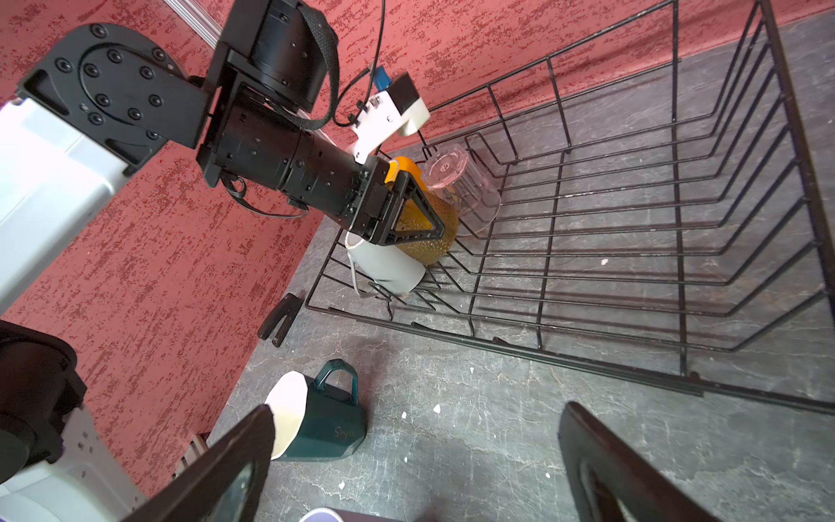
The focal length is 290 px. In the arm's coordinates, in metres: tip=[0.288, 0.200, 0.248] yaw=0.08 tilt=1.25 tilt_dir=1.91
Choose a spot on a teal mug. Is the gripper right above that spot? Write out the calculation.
Teal mug: pixel (325, 425)
Spot straight below the gripper: (587, 484)
Error right in the picture ≈ -0.235 m
Error up in the picture ≈ 0.052 m
Picture right, in the arm's axes = (cos(yaw), sin(yaw)) = (cos(0.08), sin(0.08)) = (0.997, 0.080)
Picture up, in the arm's axes = (-sin(yaw), cos(yaw)) = (-0.080, 0.997)
Move = error right · picture right + error up · picture up = -0.235 · (0.997, 0.080) + 0.052 · (-0.080, 0.997) = (-0.238, 0.033) m
New position = tip + move = (0.288, 0.200) + (-0.238, 0.033) = (0.050, 0.233) m
Length of the move = √((-0.238)² + 0.033²) = 0.240 m
Lined up (within 0.02 m)? 0.240 ≥ 0.02, so no
